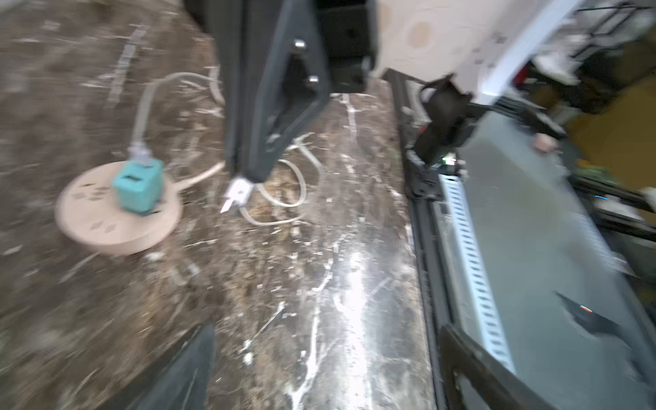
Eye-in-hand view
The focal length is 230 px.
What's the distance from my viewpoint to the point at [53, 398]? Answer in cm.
18.7 cm
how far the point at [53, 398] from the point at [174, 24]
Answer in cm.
58.1 cm
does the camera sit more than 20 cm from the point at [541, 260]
yep
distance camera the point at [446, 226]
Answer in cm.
41.0 cm
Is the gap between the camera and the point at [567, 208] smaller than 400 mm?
nope
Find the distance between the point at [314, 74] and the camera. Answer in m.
0.130 m
